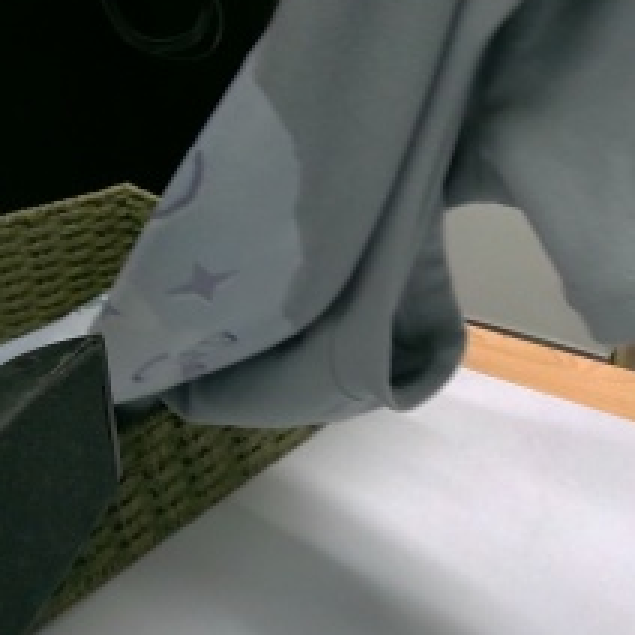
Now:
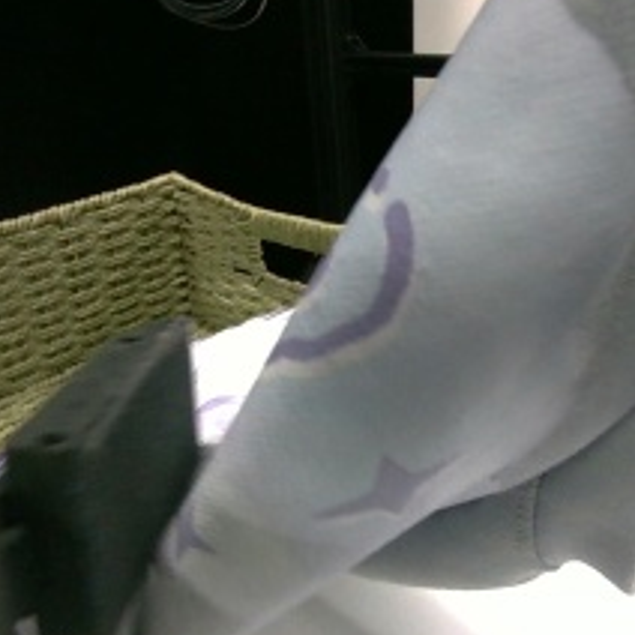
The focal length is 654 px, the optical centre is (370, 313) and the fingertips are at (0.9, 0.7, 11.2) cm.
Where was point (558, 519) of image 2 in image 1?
[346, 360]
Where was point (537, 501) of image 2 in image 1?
[333, 343]
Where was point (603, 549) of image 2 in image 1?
[372, 371]
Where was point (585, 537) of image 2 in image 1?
[361, 370]
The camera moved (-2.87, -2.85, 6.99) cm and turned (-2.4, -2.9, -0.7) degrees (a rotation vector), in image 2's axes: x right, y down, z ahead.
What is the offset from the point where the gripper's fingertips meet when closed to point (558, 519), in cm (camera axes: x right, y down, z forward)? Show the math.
In image 1: (346, 360)
Lens distortion: small
Corrected for the turn = (346, 360) rotated by (2.4, 2.9, 0.7) degrees = (379, 332)
Parallax in y = 332 − 519 = -187 px
Pixels from centre = 332 − 313 = 19 px
Depth = (focal length × move down − pixels from centre × move ahead) ÷ parallax = (654 × (-2.85) − 19 × 6.99) ÷ (-187) = (-1863.9 − 132.81) ÷ (-187) = -1996.71 ÷ (-187) = 10.7 cm
Right of the camera = (x − centre x) × depth ÷ focal length = (558 − 370) × 10.7 ÷ 654 = 3.1 cm
Down from the camera = (y − centre y) × depth ÷ focal length = (519 − 313) × 10.7 ÷ 654 = 3.4 cm
From the fingertips = (right, down, depth) − fingertips = (3.1, 3.4, 10.7) − (0.9, 0.7, 11.2) = (2.2, 2.7, -0.5) cm
If I closed now, would that point be between the fingertips? no
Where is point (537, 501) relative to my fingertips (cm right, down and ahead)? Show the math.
In image 1: (333, 343)
Lens distortion: small
Corrected for the turn = (333, 343) rotated by (2.4, 2.9, 0.7) degrees = (366, 315)
Parallax in y = 315 − 501 = -186 px
Pixels from centre = 315 − 313 = 2 px
Depth = (focal length × move down − pixels from centre × move ahead) ÷ parallax = (654 × (-2.85) − 2 × 6.99) ÷ (-186) = (-1863.9 − 13.98) ÷ (-186) = -1877.88 ÷ (-186) = 10.1 cm
Right of the camera = (x − centre x) × depth ÷ focal length = (537 − 370) × 10.1 ÷ 654 = 2.6 cm
Down from the camera = (y − centre y) × depth ÷ focal length = (501 − 313) × 10.1 ÷ 654 = 2.9 cm
From the fingertips = (right, down, depth) − fingertips = (2.6, 2.9, 10.1) − (0.9, 0.7, 11.2) = (1.7, 2.2, -1.1) cm
If I closed now, would that point be between the fingertips? maybe
